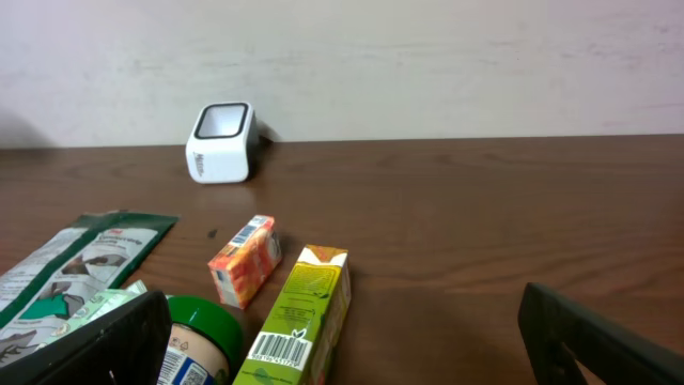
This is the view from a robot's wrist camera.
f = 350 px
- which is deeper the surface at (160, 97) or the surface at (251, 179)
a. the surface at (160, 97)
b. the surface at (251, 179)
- a
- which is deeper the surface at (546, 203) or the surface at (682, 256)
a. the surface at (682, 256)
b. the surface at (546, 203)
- b
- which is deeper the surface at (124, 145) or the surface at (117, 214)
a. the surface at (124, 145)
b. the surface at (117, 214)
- a
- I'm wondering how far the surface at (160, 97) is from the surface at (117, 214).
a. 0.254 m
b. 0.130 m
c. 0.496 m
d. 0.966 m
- a
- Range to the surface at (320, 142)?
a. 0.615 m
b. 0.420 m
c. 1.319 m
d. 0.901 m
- a
